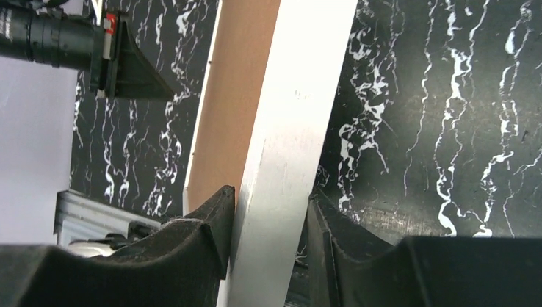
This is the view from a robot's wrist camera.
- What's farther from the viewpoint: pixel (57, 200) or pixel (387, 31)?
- Pixel (57, 200).
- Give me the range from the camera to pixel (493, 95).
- 38.1 centimetres.
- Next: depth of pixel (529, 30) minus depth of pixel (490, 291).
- 33.5 centimetres.
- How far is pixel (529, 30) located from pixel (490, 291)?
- 47.1 centimetres.
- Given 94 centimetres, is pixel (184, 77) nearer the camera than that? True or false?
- True.
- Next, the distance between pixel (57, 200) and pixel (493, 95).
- 82.7 centimetres.
